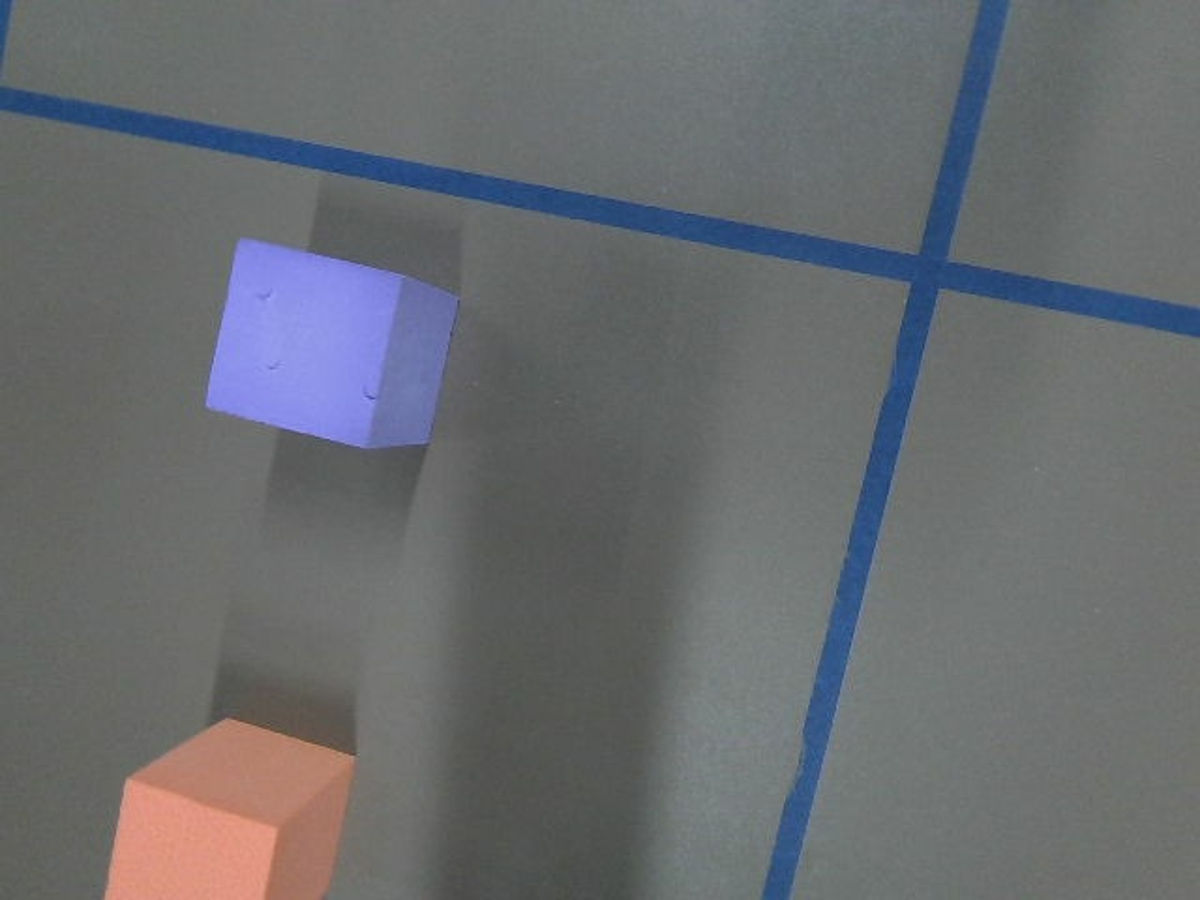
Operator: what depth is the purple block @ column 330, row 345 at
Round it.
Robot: ~29 cm
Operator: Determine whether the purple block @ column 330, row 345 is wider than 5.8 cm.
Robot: yes
